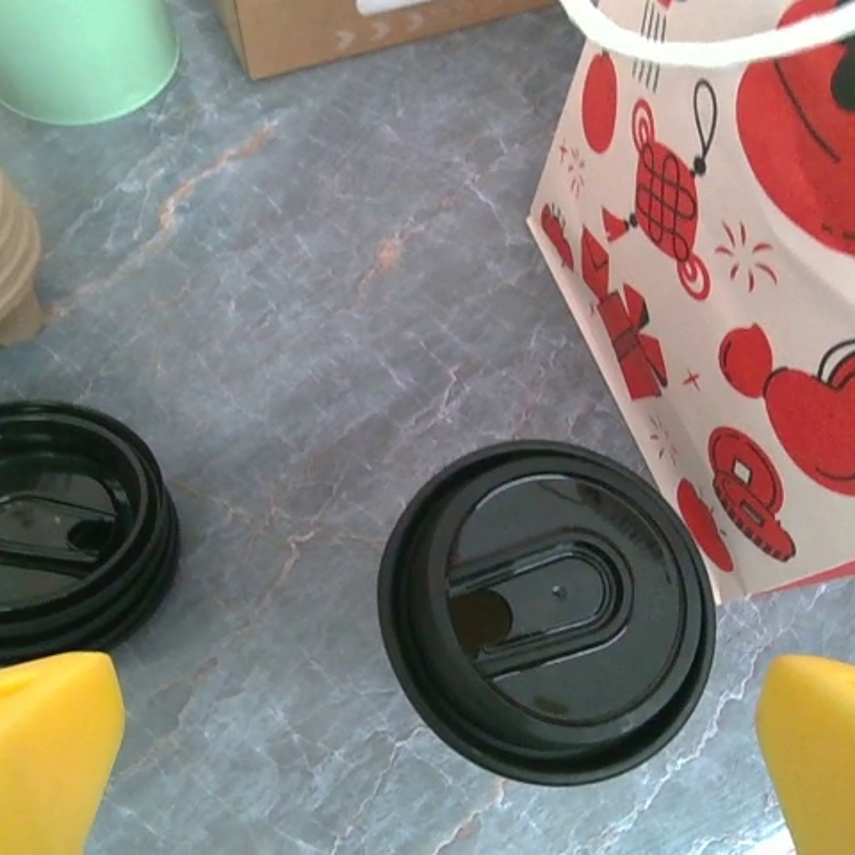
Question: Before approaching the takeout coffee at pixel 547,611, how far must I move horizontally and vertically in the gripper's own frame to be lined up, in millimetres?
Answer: Right by 27 mm, down by 45 mm.

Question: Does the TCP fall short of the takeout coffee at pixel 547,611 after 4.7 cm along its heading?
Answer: Yes.

